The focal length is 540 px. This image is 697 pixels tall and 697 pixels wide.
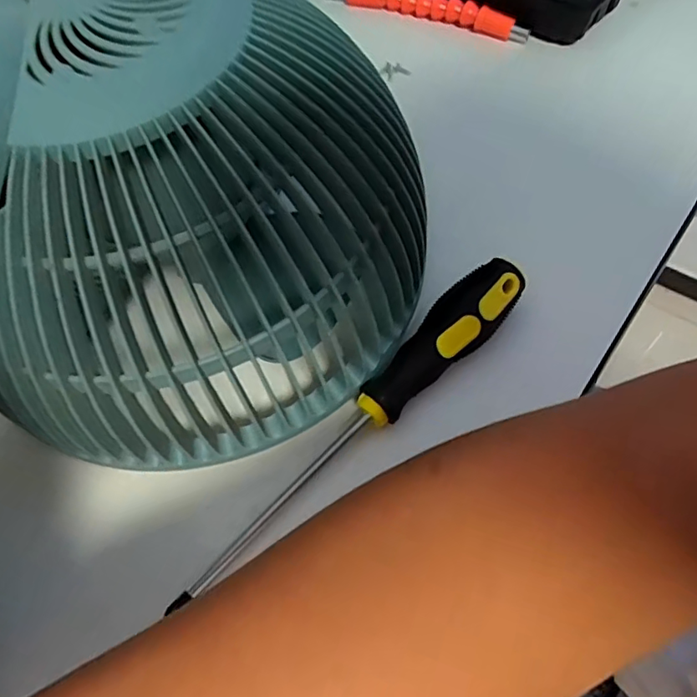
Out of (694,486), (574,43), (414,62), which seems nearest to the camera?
(694,486)

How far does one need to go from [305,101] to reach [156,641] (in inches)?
9.42

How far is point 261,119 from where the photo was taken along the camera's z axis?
0.822ft

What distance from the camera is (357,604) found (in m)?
0.136

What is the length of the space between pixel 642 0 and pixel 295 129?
13.63 inches

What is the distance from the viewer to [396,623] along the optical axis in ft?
0.443

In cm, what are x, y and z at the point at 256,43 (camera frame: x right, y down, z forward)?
(-4.1, -13.8, 24.3)

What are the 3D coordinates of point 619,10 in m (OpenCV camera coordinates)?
(0.206, -0.257, 0.404)

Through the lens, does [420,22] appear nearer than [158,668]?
No

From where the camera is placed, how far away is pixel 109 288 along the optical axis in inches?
8.29

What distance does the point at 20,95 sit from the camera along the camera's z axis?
0.173 meters

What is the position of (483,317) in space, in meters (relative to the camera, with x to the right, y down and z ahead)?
(0.065, -0.015, 0.260)

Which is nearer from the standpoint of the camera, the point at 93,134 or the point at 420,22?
the point at 93,134

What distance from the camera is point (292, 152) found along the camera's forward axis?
274mm

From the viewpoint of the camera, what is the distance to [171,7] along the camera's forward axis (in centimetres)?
18.3

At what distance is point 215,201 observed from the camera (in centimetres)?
25.4

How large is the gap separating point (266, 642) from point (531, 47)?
44.4 centimetres

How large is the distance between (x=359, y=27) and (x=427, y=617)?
0.488 meters

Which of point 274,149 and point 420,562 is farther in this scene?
point 274,149

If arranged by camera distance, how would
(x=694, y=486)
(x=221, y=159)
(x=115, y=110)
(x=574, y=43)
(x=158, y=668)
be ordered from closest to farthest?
(x=158, y=668)
(x=694, y=486)
(x=115, y=110)
(x=221, y=159)
(x=574, y=43)

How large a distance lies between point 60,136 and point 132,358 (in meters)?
0.089

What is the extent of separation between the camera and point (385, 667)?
13.3 centimetres

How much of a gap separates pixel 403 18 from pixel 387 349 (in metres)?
0.332
